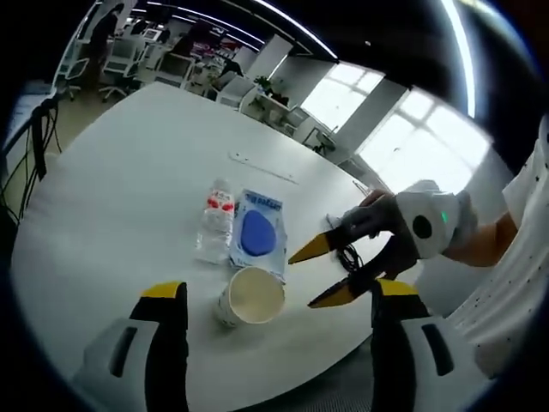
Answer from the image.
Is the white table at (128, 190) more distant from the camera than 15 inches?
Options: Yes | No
No
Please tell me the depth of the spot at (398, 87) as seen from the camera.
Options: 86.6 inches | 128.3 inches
86.6 inches
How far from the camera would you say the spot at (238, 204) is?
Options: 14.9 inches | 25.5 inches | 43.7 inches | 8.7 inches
14.9 inches
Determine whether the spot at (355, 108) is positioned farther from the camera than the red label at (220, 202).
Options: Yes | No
Yes
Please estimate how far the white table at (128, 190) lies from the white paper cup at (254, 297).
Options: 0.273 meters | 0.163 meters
0.273 meters
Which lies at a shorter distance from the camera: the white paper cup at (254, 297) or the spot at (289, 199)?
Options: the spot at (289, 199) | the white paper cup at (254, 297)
the white paper cup at (254, 297)
